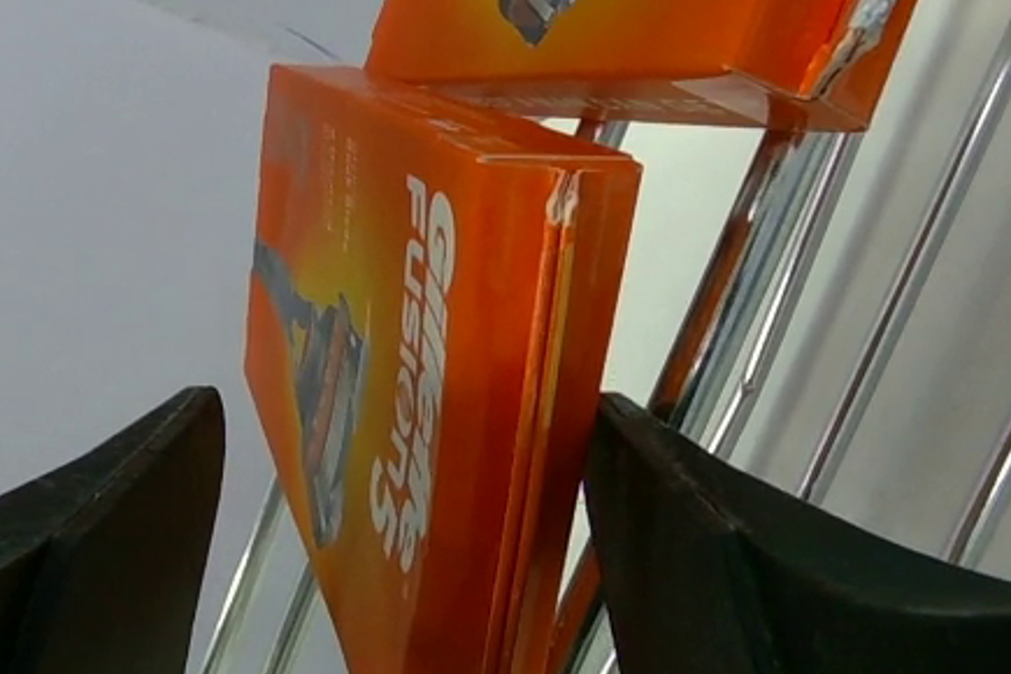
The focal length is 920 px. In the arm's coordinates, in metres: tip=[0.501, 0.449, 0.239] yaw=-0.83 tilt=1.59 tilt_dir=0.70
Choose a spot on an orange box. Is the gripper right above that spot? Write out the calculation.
Orange box: pixel (442, 238)
Going straight down, the gripper lands at: (390, 399)
Offset right in the image ~ 0.032 m
Offset up in the image ~ 0.004 m
Image right, in the arm's axes = (cos(yaw), sin(yaw)) = (cos(-0.83), sin(-0.83)) = (0.675, -0.738)
Image up, in the arm's axes = (-sin(yaw), cos(yaw)) = (0.738, 0.675)
Move = offset right * image right + offset up * image up = 0.032 * (0.675, -0.738) + 0.004 * (0.738, 0.675) = (0.025, -0.021) m
Target = tip + move = (0.501, 0.449) + (0.025, -0.021) = (0.526, 0.428) m
Length of the move = sqrt(0.025**2 + (-0.021)**2) = 0.033 m
Lined up (within 0.02 m)? 0.033 >= 0.02, so no
